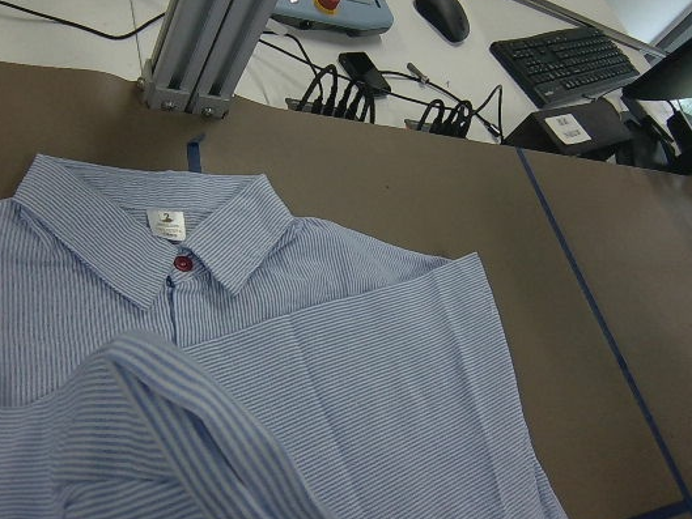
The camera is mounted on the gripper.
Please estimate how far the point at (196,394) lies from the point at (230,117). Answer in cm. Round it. 36
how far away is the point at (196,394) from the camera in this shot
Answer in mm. 193
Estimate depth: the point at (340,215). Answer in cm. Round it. 51
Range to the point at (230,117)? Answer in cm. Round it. 51
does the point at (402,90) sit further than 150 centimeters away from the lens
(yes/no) no
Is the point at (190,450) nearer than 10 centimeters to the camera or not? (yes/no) no
